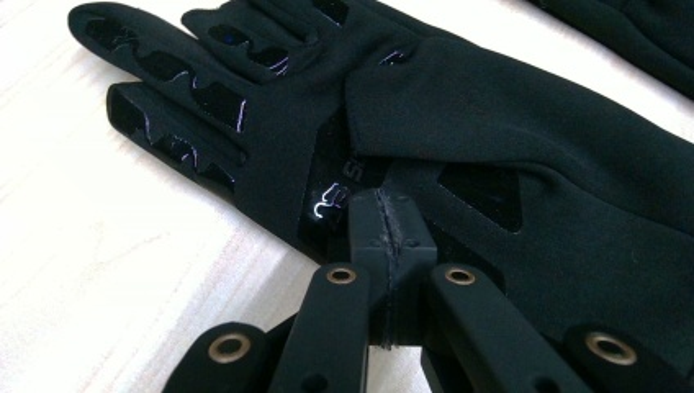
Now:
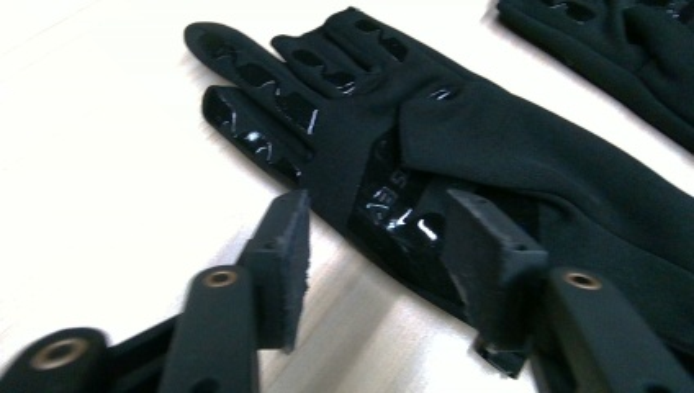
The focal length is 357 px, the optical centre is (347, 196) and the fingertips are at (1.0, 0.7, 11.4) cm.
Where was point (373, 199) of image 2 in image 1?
[324, 201]
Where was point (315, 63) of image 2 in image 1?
[238, 39]
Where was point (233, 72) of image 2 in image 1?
[135, 65]
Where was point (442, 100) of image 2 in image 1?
[395, 65]
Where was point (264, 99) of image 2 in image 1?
[178, 94]
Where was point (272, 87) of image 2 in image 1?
[187, 79]
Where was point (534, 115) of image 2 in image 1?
[505, 69]
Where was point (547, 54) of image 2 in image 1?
out of view
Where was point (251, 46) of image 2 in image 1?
[156, 28]
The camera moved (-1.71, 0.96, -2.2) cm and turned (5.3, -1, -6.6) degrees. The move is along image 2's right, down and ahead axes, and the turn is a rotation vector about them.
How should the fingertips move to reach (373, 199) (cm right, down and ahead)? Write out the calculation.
Match in image 1: (324, 201)
Lens distortion: small
Corrected for the turn = (324, 201) rotated by (-5.3, 1, 6.6) degrees = (328, 232)
Parallax in x = 328 − 373 = -45 px
Pixels from centre = 328 − 347 = -19 px
Depth = (focal length × move right − pixels from centre × move ahead) / parallax = (357 × (-1.71) − (-19) × (-2.2)) / (-45) = (-610.47 − 41.8) / (-45) = -652.27 / (-45) = 14.5 cm
Right of the camera = (x − centre x) × depth / focal length = (373 − 347) × 14.5 / 357 = 1.1 cm
Down from the camera = (y − centre y) × depth / focal length = (199 − 196) × 14.5 / 357 = 0.1 cm
Offset = (right, down, depth) − fingertips = (1.1, 0.1, 14.5) − (1.0, 0.7, 11.4) = (0.1, -0.6, 3.1) cm
Between the fingers? no
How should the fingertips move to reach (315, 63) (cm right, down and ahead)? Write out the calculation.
Match in image 1: (238, 39)
Lens distortion: small
Corrected for the turn = (238, 39) rotated by (-5.3, 1, 6.6) degrees = (265, 67)
Parallax in x = 265 − 315 = -50 px
Pixels from centre = 265 − 347 = -82 px
Depth = (focal length × move right − pixels from centre × move ahead) / parallax = (357 × (-1.71) − (-82) × (-2.2)) / (-50) = (-610.47 − 180.4) / (-50) = -790.87 / (-50) = 15.8 cm
Right of the camera = (x − centre x) × depth / focal length = (315 − 347) × 15.8 / 357 = -1.4 cm
Down from the camera = (y − centre y) × depth / focal length = (63 − 196) × 15.8 / 357 = -5.9 cm
Offset = (right, down, depth) − fingertips = (-1.4, -5.9, 15.8) − (1.0, 0.7, 11.4) = (-2.4, -6.6, 4.4) cm
Between the fingers? no
